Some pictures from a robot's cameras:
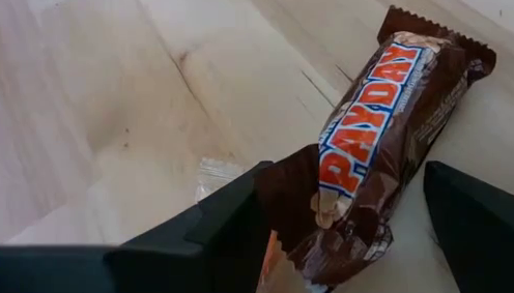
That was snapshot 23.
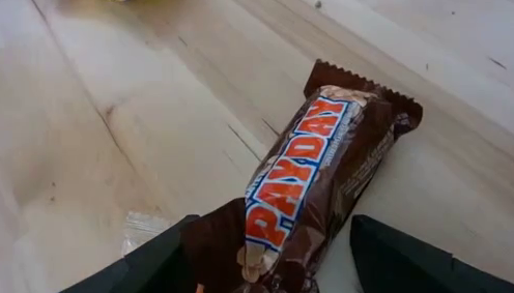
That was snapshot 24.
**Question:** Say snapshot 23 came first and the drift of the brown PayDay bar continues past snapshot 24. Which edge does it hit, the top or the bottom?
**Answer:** the bottom

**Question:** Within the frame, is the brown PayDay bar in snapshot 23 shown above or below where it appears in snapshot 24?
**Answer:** above

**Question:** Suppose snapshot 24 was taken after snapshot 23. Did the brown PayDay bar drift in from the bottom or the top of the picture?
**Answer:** the top

